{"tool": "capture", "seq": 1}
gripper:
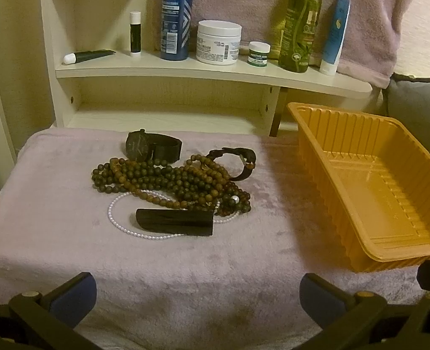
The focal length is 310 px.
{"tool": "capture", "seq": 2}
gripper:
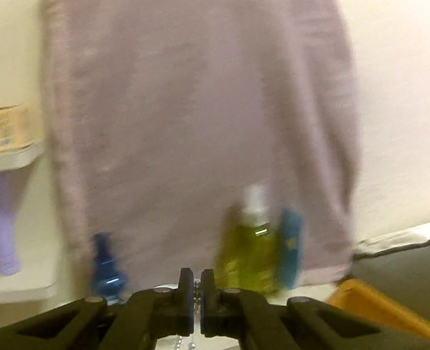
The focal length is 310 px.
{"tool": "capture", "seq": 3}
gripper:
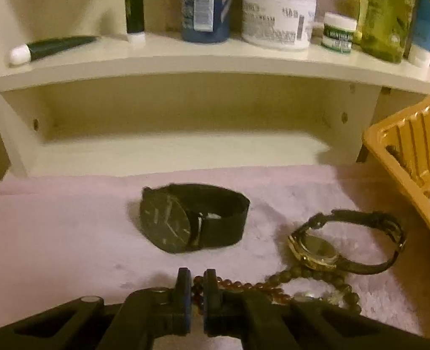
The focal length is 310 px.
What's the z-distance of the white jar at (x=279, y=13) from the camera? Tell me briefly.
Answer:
It's roughly 218 mm from the lens.
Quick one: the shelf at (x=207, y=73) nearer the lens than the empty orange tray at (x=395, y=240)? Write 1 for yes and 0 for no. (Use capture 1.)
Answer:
0
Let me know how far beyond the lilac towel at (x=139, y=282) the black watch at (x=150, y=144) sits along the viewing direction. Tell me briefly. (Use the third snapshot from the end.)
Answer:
Around 111 mm, I think.
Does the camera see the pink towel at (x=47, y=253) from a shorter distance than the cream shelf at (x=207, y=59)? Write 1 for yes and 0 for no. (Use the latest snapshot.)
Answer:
1
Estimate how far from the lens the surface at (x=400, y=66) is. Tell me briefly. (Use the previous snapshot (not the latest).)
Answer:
It's roughly 521 mm from the lens.
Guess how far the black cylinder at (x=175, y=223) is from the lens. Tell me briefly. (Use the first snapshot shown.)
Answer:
It's 295 mm away.
